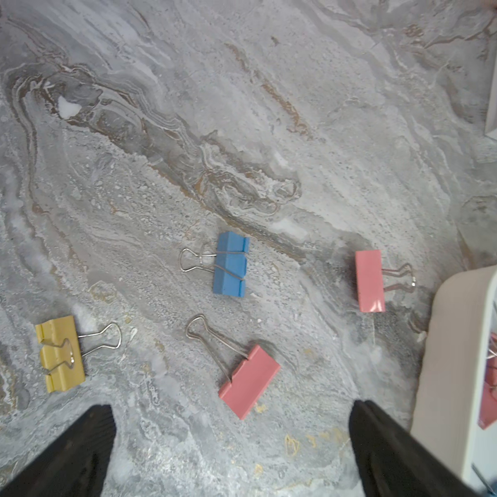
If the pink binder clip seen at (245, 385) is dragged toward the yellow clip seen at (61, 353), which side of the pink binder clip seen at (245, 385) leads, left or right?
Left.
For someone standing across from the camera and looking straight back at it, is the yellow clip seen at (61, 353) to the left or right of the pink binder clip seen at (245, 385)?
Right.
